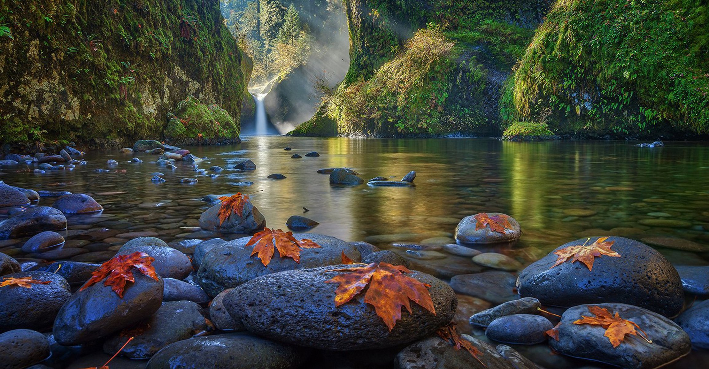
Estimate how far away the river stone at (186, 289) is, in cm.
230.5
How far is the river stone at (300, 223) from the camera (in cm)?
396.1
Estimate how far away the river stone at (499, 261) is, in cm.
285.4
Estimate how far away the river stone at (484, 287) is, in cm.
246.7
